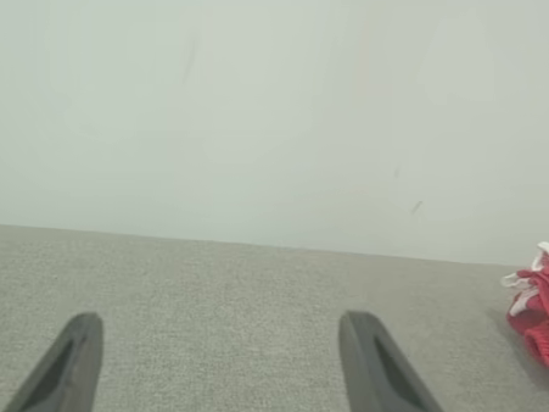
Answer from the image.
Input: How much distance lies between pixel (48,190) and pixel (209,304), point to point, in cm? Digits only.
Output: 34.0
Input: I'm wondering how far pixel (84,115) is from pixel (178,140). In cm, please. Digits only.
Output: 9.9
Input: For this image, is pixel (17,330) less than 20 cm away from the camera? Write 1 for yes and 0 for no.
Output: 0
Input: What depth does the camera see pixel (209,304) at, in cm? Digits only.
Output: 36.3
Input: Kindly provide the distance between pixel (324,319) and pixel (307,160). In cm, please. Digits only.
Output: 31.1
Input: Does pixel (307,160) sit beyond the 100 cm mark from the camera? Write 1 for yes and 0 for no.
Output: 0
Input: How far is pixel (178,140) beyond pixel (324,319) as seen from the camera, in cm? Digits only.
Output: 26.6
